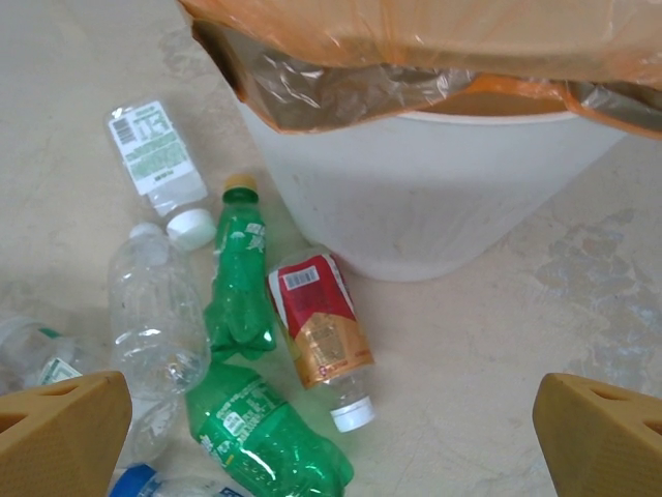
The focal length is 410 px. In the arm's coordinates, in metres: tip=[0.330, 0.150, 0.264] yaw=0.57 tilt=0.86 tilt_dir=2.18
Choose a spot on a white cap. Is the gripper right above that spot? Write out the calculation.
White cap: pixel (353, 416)
Spot straight below the gripper: (344, 408)
Error right in the picture ≈ 0.006 m
Error up in the picture ≈ -0.005 m
Picture right, in the arm's axes = (cos(yaw), sin(yaw)) = (cos(0.57), sin(0.57)) = (0.842, 0.540)
Picture up, in the arm's axes = (-sin(yaw), cos(yaw)) = (-0.540, 0.842)
Move = error right × picture right + error up × picture up = 0.006 × (0.842, 0.540) + (-0.005) × (-0.540, 0.842) = (0.008, -0.001) m
Target = tip + move = (0.330, 0.150) + (0.008, -0.001) = (0.338, 0.149) m
Distance to move = √(0.008² + (-0.001)²) = 0.008 m
Lined up (within 0.02 m)? 0.008 < 0.02, so yes
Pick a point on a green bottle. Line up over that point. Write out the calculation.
Green bottle: pixel (240, 418)
Spot straight below the gripper: (344, 408)
Error right in the picture ≈ -0.069 m
Error up in the picture ≈ -0.007 m
Picture right, in the arm's axes = (cos(yaw), sin(yaw)) = (cos(0.57), sin(0.57)) = (0.842, 0.540)
Picture up, in the arm's axes = (-sin(yaw), cos(yaw)) = (-0.540, 0.842)
Move = error right × picture right + error up × picture up = -0.069 × (0.842, 0.540) + (-0.007) × (-0.540, 0.842) = (-0.054, -0.043) m
Target = tip + move = (0.330, 0.150) + (-0.054, -0.043) = (0.276, 0.107) m
Distance to move = √((-0.054)² + (-0.043)²) = 0.069 m
Lined up before the move (within 0.02 m)? 0.069 ≥ 0.02, so no
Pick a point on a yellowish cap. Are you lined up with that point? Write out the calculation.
Yellowish cap: pixel (238, 180)
Spot straight below the gripper: (344, 408)
Error right in the picture ≈ -0.093 m
Error up in the picture ≈ 0.188 m
Picture right, in the arm's axes = (cos(yaw), sin(yaw)) = (cos(0.57), sin(0.57)) = (0.842, 0.540)
Picture up, in the arm's axes = (-sin(yaw), cos(yaw)) = (-0.540, 0.842)
Move = error right × picture right + error up × picture up = -0.093 × (0.842, 0.540) + 0.188 × (-0.540, 0.842) = (-0.180, 0.108) m
Target = tip + move = (0.330, 0.150) + (-0.180, 0.108) = (0.150, 0.258) m
Distance to move = √((-0.180)² + 0.108²) = 0.210 m
Lined up (within 0.02 m)? 0.210 ≥ 0.02, so no
